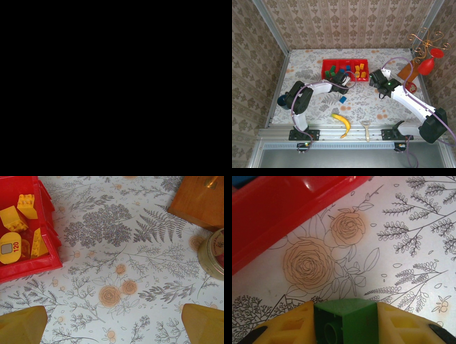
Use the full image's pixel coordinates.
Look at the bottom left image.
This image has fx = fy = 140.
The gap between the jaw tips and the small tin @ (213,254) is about 23 cm.
